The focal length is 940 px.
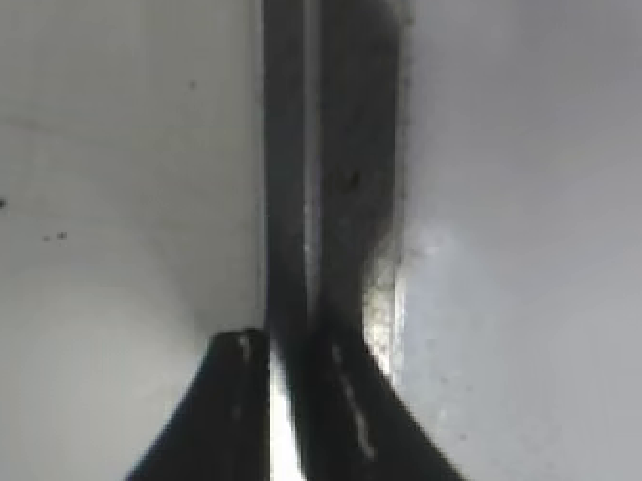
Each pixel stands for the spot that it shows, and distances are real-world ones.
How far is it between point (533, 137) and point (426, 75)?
0.043 feet

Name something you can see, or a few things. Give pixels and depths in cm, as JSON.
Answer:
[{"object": "frame strip", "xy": [311, 12], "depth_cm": 9.0}]

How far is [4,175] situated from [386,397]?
47 mm

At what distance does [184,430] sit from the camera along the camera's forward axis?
95mm

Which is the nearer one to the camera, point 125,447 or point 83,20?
point 83,20

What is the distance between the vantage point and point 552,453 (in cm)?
11.9

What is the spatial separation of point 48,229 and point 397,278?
3.9 centimetres

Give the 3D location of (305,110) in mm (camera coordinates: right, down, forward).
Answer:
(-2, -13, 95)

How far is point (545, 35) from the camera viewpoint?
0.09 meters

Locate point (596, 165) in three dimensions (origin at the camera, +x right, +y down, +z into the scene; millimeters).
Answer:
(28, -8, 100)

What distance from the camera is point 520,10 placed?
3.59 inches

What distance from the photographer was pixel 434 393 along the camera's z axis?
113mm

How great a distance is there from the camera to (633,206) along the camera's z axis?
10.3 centimetres

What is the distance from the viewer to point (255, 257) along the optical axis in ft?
0.34

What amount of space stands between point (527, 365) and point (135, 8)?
0.06 meters

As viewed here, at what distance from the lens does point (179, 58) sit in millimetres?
91
